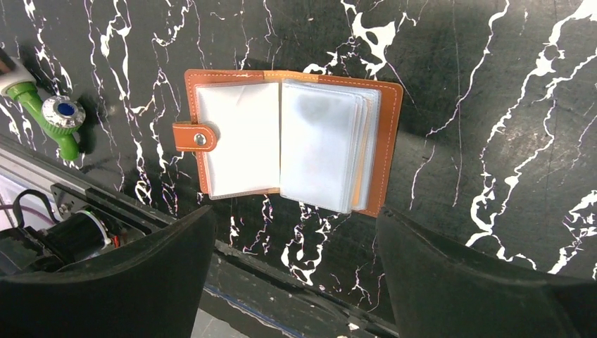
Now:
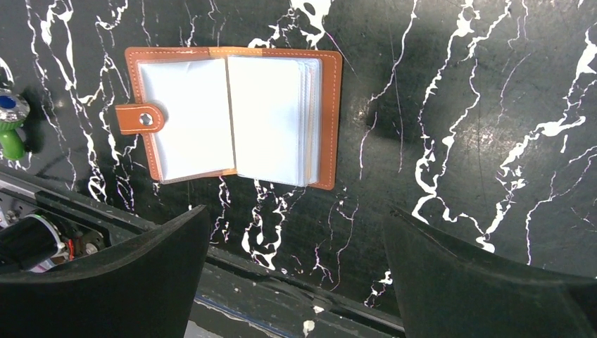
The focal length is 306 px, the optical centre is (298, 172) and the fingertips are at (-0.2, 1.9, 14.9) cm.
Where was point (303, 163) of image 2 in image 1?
[352, 190]
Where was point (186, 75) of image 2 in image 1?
[240, 99]
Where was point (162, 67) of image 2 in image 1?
[218, 90]
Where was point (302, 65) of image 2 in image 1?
[360, 96]
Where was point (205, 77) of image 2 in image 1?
[258, 102]
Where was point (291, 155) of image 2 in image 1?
[340, 183]
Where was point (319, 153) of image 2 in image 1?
[369, 181]
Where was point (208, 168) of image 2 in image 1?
[254, 185]
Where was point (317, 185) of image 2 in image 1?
[364, 212]
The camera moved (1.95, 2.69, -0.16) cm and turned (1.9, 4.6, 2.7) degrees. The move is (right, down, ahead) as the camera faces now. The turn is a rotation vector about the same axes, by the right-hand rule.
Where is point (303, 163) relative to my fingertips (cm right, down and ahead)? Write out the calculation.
Match in image 1: (352, 190)
Lens distortion: small
Without the rotation = (352, 190) rotated by (-1.9, -4.6, -2.7) degrees = (328, 198)
Shift in y = 198 - 163 = 35 px
Pixels from centre = 198 - 172 = 26 px
Depth = (focal length * move down - pixels from centre * move ahead) / shift = (306 * 2.69 - 26 * (-0.16)) / 35 = (823.14 - (-4.16)) / 35 = 827.3 / 35 = 23.6 cm
Right of the camera = (x - centre x) * depth / focal length = (303 - 298) * 23.6 / 306 = 0.4 cm
Down from the camera = (y - centre y) * depth / focal length = (163 - 172) * 23.6 / 306 = -0.7 cm
Offset = (right, down, depth) - fingertips = (0.4, -0.7, 23.6) - (-0.2, 1.9, 14.9) = (0.6, -2.6, 8.7) cm
Between the fingers? no
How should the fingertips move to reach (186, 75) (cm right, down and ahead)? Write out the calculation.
Match in image 1: (240, 99)
Lens distortion: small
Without the rotation = (240, 99) rotated by (-1.9, -4.6, -2.7) degrees = (211, 112)
Shift in y = 112 - 75 = 37 px
Pixels from centre = 112 - 172 = -60 px
Depth = (focal length * move down - pixels from centre * move ahead) / shift = (306 * 2.69 - (-60) * (-0.16)) / 37 = (823.14 - 9.6) / 37 = 813.54 / 37 = 22.0 cm
Right of the camera ≈ -8.2 cm
Down from the camera ≈ -7.0 cm
Offset = (right, down, depth) - fingertips = (-8.2, -7.0, 22.0) - (-0.2, 1.9, 14.9) = (-8.0, -8.9, 7.1) cm
Between the fingers? no
